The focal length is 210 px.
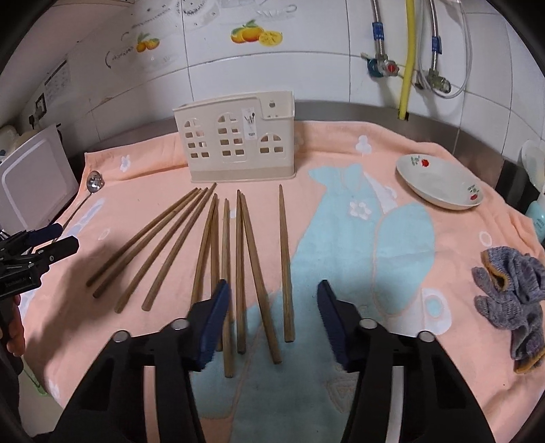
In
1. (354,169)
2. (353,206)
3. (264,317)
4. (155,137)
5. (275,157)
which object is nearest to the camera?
(264,317)

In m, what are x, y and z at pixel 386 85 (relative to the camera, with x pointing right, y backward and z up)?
(0.242, -0.312, 0.309)

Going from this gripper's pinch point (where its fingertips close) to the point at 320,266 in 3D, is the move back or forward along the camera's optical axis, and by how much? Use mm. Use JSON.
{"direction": "forward", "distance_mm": 78}

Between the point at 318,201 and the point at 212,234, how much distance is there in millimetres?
152

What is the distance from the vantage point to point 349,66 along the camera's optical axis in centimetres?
30.0

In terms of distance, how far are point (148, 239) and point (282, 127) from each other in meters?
0.251

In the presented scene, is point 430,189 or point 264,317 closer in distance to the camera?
point 264,317

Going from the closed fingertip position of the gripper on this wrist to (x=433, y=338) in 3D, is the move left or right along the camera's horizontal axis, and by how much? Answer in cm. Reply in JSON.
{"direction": "right", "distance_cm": 6.5}

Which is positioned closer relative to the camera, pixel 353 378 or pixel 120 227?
pixel 353 378

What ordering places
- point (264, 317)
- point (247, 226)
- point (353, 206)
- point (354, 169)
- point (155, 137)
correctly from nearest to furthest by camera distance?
point (264, 317) < point (247, 226) < point (353, 206) < point (354, 169) < point (155, 137)

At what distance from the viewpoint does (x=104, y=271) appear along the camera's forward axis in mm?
215

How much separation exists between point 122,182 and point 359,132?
0.562 meters

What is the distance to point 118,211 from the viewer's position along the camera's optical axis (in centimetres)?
31.9

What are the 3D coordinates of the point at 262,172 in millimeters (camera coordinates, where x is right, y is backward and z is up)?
(-15, -337, 98)

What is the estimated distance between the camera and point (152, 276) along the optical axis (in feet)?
0.685

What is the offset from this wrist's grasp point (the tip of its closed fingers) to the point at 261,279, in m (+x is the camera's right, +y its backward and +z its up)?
(-0.011, -0.068, -0.009)

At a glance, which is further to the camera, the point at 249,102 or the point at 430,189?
the point at 430,189

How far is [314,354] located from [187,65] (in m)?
0.519

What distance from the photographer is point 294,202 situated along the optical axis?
0.293m

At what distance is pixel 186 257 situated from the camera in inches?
8.94

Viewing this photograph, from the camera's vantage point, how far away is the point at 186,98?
0.364 meters

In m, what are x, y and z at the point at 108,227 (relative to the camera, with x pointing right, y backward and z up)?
(-0.286, -0.287, 0.008)

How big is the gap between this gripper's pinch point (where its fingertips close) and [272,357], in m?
0.063

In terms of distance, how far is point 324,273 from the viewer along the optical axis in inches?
7.90

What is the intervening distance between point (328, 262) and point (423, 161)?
0.338 metres

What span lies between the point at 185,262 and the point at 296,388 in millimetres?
172

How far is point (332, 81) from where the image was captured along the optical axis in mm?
329
